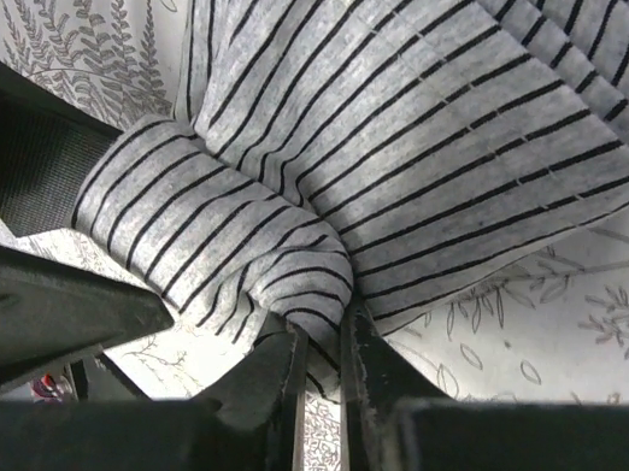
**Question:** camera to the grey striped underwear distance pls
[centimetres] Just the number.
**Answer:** 10.4

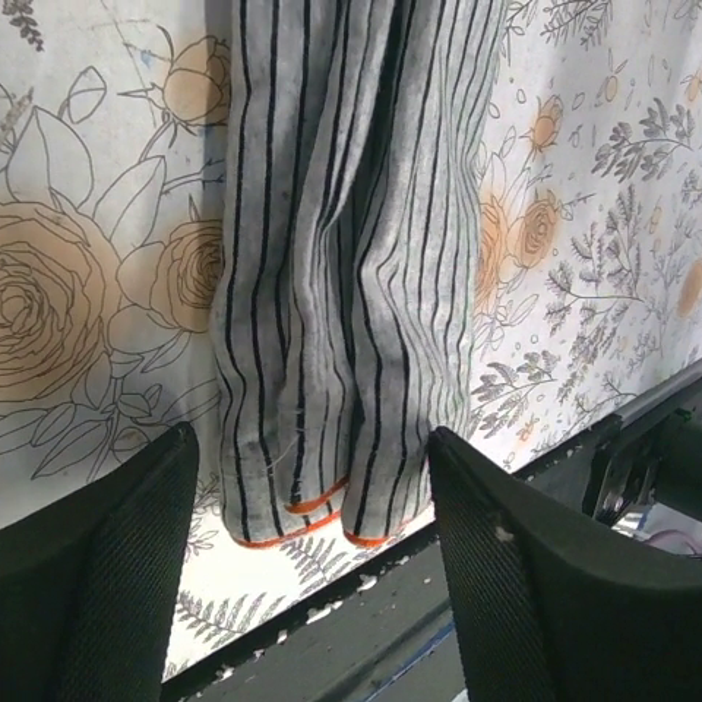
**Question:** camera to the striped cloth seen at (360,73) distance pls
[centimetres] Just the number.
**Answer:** 13.4

